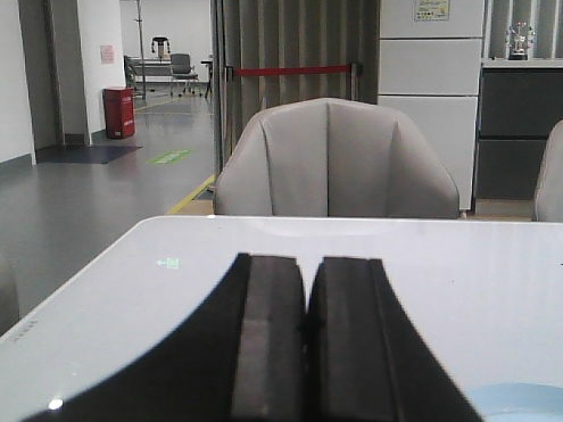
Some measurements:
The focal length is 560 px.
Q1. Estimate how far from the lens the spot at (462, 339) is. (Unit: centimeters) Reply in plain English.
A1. Roughly 54.6 cm from the viewpoint.

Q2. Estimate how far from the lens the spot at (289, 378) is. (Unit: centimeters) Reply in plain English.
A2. Roughly 8.1 cm from the viewpoint.

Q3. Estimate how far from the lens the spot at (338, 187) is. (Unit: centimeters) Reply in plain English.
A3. Roughly 119.4 cm from the viewpoint.

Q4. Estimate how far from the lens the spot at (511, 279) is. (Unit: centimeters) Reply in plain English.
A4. Roughly 67.9 cm from the viewpoint.

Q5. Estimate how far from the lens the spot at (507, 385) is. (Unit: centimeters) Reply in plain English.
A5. Roughly 47.5 cm from the viewpoint.

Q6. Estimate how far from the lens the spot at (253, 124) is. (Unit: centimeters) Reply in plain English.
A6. Roughly 119.3 cm from the viewpoint.

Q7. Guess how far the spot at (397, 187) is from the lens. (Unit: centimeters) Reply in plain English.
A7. Maybe 113.6 cm.

